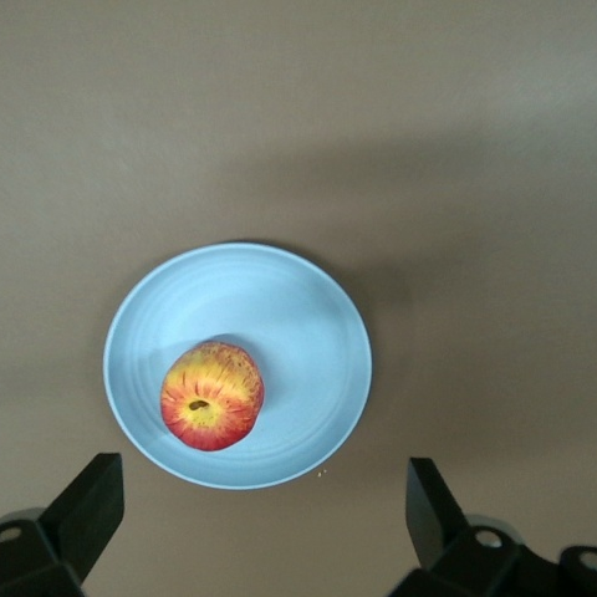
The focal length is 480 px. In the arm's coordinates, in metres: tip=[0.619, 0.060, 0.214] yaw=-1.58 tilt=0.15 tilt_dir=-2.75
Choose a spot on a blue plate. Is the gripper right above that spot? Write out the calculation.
Blue plate: pixel (255, 297)
Where the gripper would land: (265, 323)
Offset right in the picture ≈ -0.006 m
Offset up in the picture ≈ 0.020 m
Picture right, in the arm's axes = (cos(yaw), sin(yaw)) = (cos(-1.58), sin(-1.58)) = (-0.009, -1.000)
Picture up, in the arm's axes = (-sin(yaw), cos(yaw)) = (1.000, -0.009)
Move = offset right × picture right + offset up × picture up = -0.006 × (-0.009, -1.000) + 0.020 × (1.000, -0.009) = (0.020, 0.006) m
Goal = tip + move = (0.619, 0.060) + (0.020, 0.006) = (0.639, 0.066) m
Distance to move = √(0.020² + 0.006²) = 0.021 m
Lined up (within 0.02 m)? 0.021 ≥ 0.02, so no
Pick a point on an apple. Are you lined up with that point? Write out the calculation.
Apple: pixel (213, 386)
Where the gripper would land: (265, 323)
Offset right in the picture ≈ -0.035 m
Offset up in the picture ≈ -0.027 m
Picture right, in the arm's axes = (cos(yaw), sin(yaw)) = (cos(-1.58), sin(-1.58)) = (-0.009, -1.000)
Picture up, in the arm's axes = (-sin(yaw), cos(yaw)) = (1.000, -0.009)
Move = offset right × picture right + offset up × picture up = -0.035 × (-0.009, -1.000) + (-0.027) × (1.000, -0.009) = (-0.027, 0.035) m
Goal = tip + move = (0.619, 0.060) + (-0.027, 0.035) = (0.592, 0.095) m
Distance to move = √((-0.027)² + 0.035²) = 0.044 m
Lined up (within 0.02 m)? 0.044 ≥ 0.02, so no
